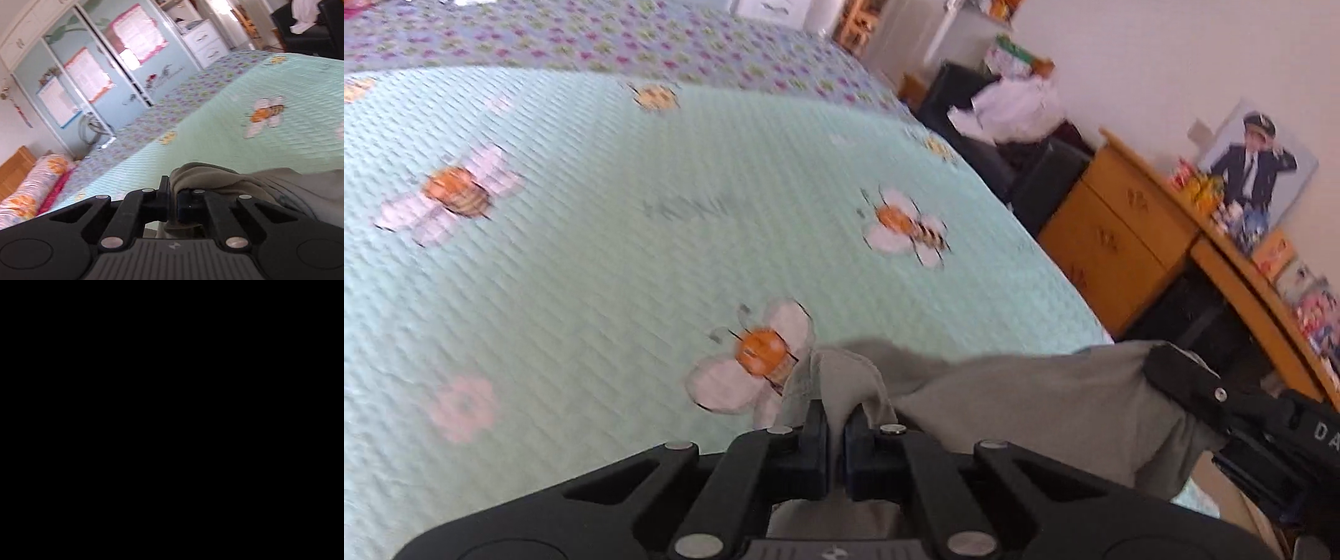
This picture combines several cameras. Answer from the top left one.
which is deeper the spot at (108, 147) or the spot at (6, 87)
Return JSON.
Answer: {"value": "spot at (6, 87)"}
Camera-wise, the spot at (206, 144) or the spot at (75, 112), which is closer? Return JSON.
Answer: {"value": "spot at (206, 144)"}
Give me the range from the camera to the spot at (29, 84). (in m) Return JSON.
Answer: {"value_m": 2.4}
How far is the spot at (6, 87) located from the spot at (108, 147) (m)? Return JSON.
Answer: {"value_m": 1.8}
distance the spot at (0, 206) and the spot at (55, 179)
(in m) Return JSON.
Answer: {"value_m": 0.5}
What's the 3D distance the spot at (29, 84) to the spot at (206, 144) (m)? Return JSON.
Answer: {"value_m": 2.8}
Compare the spot at (55, 179) with the spot at (0, 206): which one is closer to the camera? Return JSON.
Answer: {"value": "spot at (0, 206)"}
